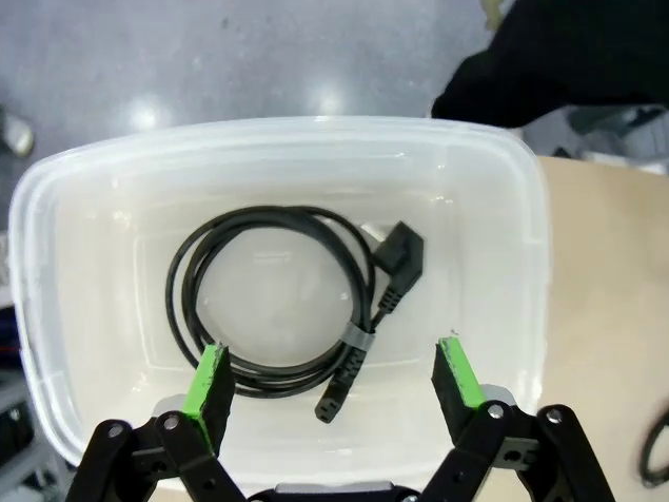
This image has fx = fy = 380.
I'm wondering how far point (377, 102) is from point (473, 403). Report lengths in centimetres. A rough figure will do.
Around 119 centimetres, point to point.

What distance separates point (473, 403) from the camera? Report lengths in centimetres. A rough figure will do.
Depth: 10 centimetres.

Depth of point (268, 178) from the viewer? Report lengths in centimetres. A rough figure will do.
Estimated at 28 centimetres.

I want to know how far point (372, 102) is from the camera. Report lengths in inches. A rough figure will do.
Approximately 46 inches.

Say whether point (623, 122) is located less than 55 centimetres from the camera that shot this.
No.

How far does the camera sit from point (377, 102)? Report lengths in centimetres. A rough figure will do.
Roughly 117 centimetres from the viewpoint.

